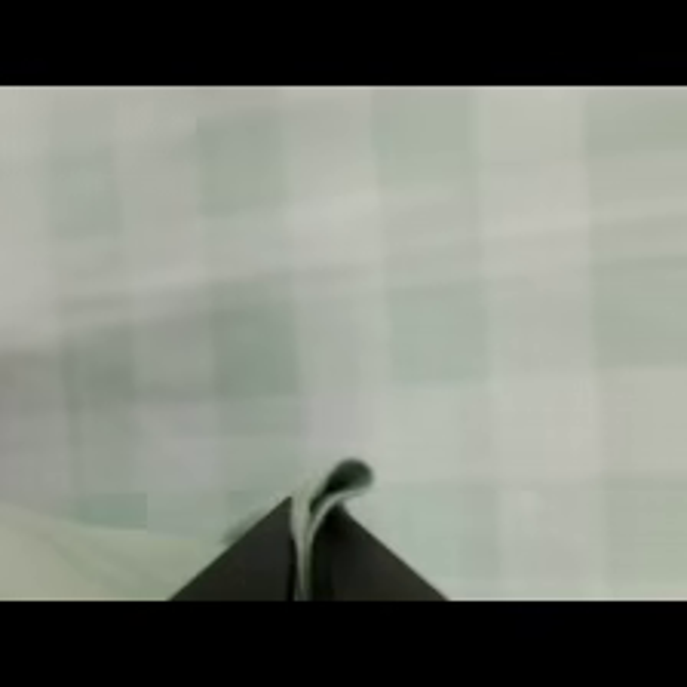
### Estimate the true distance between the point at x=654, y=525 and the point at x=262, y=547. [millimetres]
roughly 178 millimetres

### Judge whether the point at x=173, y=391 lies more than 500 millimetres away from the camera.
No.

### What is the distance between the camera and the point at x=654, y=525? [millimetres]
263 millimetres, roughly.

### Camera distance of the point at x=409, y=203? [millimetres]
Estimated at 281 millimetres.

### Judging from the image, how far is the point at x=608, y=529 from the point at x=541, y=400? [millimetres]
approx 55 millimetres

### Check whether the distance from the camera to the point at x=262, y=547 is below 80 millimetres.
No.

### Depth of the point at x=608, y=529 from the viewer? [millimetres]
Somewhere near 267 millimetres.

